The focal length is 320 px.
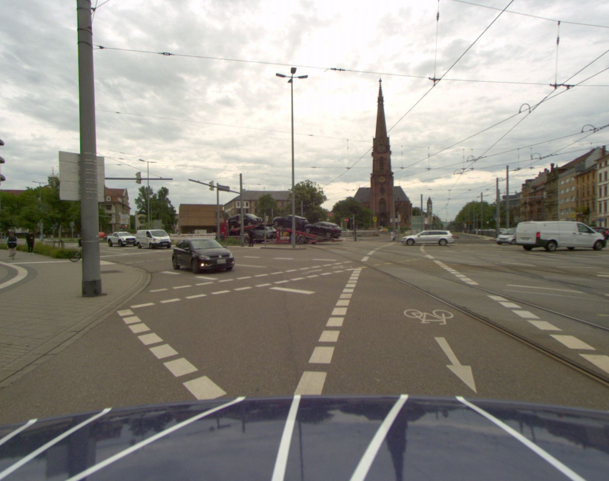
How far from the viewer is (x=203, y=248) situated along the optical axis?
1442 centimetres

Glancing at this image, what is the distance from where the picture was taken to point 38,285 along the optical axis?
10.5 m

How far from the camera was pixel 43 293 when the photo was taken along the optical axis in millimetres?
9016

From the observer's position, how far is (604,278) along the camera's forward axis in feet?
32.7

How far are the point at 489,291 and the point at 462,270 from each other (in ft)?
15.0

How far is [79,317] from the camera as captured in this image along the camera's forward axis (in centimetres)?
666

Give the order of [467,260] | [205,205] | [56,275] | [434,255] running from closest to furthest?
[56,275]
[467,260]
[434,255]
[205,205]

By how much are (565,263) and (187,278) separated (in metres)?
16.1

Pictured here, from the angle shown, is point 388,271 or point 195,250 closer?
point 388,271

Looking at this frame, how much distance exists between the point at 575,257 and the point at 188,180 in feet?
86.3

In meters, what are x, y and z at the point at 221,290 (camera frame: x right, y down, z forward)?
(-2.53, 1.51, 9.53)

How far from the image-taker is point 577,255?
1823 cm

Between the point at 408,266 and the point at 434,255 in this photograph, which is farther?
the point at 434,255

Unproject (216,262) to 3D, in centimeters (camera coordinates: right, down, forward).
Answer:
(-355, 88, 1247)

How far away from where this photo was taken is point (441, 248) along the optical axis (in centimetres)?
2673

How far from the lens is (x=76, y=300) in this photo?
8.22 m

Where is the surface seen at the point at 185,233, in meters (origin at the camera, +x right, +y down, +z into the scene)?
(-26.41, -1.48, 68.77)

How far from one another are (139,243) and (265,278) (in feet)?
87.2

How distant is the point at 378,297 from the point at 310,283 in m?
2.90

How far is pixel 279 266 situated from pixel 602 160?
90.2 meters

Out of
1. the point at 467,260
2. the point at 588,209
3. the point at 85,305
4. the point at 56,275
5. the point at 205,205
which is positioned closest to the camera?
the point at 85,305

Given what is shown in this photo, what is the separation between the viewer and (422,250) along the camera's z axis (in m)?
23.1

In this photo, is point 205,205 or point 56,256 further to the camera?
point 205,205
